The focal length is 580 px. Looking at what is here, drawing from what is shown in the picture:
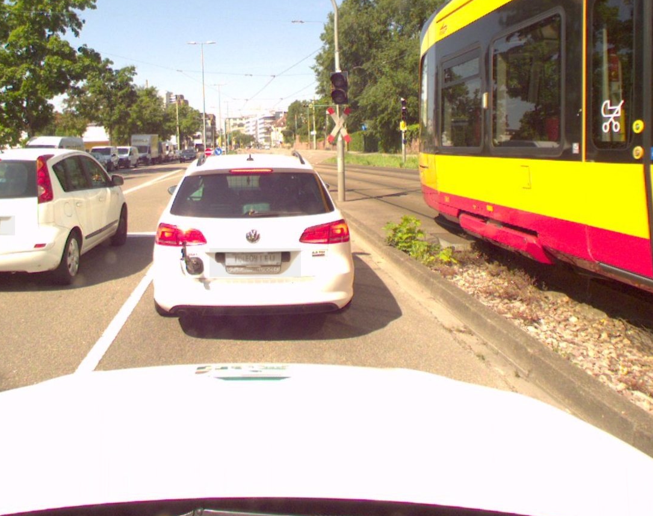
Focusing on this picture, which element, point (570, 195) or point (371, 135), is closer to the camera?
point (570, 195)

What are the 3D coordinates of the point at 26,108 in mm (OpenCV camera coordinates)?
(-18700, -8967, 32983)

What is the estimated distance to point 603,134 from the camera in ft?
15.6

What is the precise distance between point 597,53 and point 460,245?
149 inches

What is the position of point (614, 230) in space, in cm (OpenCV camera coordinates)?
(208, -25, 477)

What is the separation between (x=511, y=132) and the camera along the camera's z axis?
600cm

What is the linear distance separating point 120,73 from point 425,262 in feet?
171

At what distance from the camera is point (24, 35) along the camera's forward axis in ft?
92.4

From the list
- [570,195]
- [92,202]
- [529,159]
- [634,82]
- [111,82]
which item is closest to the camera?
[634,82]

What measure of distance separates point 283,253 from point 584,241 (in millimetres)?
2486

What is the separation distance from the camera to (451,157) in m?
7.91

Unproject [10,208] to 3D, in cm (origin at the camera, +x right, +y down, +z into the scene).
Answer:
(-328, -47, 564)

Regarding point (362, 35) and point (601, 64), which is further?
point (362, 35)

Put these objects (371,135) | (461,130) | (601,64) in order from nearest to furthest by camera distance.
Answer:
(601,64), (461,130), (371,135)

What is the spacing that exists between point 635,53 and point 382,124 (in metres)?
50.0

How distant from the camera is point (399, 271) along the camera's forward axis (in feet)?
23.6

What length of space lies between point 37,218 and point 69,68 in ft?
90.4

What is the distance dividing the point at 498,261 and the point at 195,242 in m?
4.16

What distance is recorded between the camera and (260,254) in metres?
4.59

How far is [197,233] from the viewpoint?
179 inches

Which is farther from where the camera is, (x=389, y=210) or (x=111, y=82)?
(x=111, y=82)

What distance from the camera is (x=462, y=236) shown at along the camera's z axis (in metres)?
8.55

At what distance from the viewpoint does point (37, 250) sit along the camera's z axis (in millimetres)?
5751
